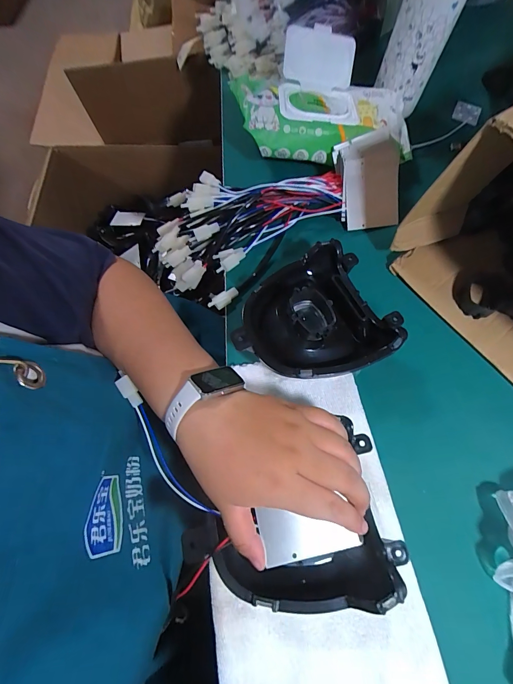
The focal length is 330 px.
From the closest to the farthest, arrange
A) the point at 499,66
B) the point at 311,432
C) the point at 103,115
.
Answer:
the point at 311,432 < the point at 499,66 < the point at 103,115

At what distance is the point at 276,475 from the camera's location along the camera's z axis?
216mm

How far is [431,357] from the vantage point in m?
0.34

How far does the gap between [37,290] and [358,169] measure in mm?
356

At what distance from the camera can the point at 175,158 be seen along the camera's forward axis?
802mm

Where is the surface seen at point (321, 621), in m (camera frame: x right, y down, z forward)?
(0.052, 0.224, 0.260)

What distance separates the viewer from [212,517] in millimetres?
252

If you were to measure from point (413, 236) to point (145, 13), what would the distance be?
1.84 m

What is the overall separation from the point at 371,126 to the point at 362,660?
525 millimetres

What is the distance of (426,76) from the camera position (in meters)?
0.41

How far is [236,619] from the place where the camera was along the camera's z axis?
0.847 feet

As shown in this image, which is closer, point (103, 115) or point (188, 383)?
point (188, 383)

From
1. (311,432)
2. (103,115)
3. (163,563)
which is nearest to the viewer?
(311,432)

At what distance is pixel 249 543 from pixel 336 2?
690 millimetres

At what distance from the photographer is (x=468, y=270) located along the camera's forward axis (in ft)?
1.25

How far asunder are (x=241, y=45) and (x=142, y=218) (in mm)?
430

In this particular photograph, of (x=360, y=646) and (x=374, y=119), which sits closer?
(x=360, y=646)

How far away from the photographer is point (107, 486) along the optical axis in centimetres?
27.7

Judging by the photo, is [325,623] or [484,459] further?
[484,459]

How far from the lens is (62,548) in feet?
0.75

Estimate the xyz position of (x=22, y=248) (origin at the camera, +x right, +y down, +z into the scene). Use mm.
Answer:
(-183, -73, 254)

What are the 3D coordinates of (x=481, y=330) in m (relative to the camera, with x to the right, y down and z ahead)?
(0.248, -0.012, 0.359)

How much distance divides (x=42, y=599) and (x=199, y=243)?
34.3 cm
